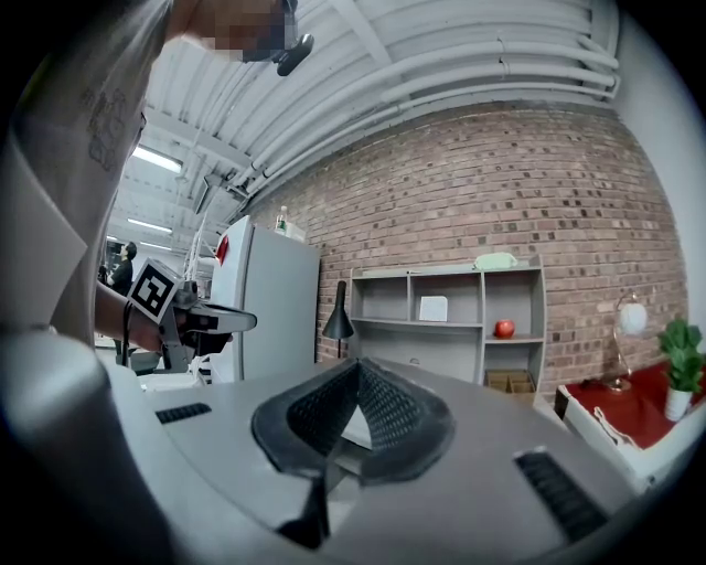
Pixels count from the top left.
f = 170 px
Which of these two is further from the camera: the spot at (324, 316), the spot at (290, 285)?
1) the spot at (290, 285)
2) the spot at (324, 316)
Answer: 2) the spot at (324, 316)
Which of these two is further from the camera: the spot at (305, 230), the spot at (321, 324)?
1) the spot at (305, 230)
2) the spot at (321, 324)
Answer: 1) the spot at (305, 230)
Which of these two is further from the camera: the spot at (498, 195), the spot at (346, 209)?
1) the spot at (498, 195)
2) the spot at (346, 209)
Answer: 2) the spot at (346, 209)
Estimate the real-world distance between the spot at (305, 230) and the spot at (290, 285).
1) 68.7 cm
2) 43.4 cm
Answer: 1) 68.7 cm
